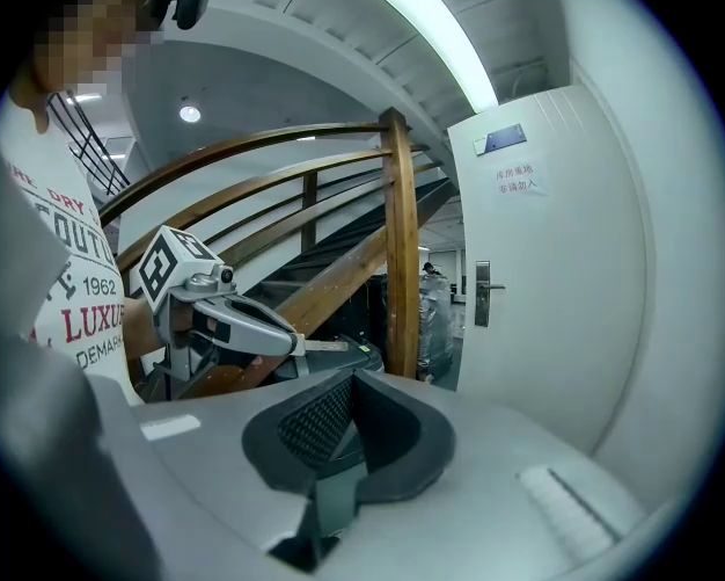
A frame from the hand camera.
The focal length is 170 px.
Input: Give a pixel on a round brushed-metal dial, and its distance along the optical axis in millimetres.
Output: This photo doesn't show any round brushed-metal dial.
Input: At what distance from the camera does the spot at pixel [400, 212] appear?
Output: approx. 1041 millimeters
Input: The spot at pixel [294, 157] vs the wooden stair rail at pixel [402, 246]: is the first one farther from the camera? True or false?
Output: true
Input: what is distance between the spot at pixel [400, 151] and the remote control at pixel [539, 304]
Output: I can't see the remote control here.
